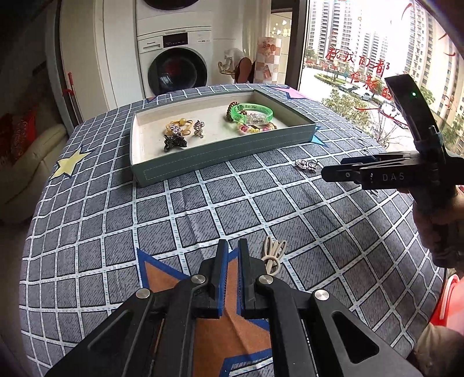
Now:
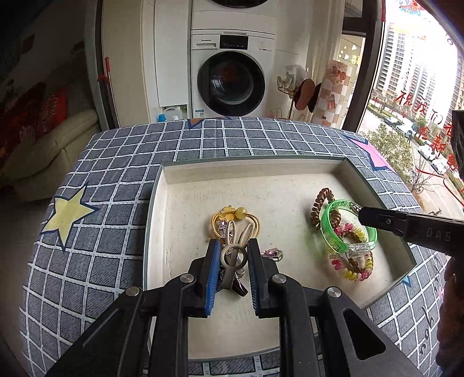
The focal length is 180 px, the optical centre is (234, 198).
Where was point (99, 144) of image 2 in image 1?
[83, 128]
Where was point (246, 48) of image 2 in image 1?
[186, 43]
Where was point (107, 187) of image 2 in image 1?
[98, 140]
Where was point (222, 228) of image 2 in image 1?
[173, 129]
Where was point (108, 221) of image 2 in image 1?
[103, 151]
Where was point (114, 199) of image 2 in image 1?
[105, 142]
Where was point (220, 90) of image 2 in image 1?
[169, 85]
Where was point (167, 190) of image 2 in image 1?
[139, 126]
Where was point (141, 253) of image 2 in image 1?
[126, 153]
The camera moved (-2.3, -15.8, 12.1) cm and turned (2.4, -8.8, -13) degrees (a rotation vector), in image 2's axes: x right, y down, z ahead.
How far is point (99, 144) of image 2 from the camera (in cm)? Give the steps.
In image 1: (83, 128)
Lens distortion: too large to triangulate
Estimated depth ≈ 30.8 cm
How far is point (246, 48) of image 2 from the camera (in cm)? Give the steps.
In image 1: (186, 43)
Lens distortion: too large to triangulate
Estimated depth ≈ 90.9 cm
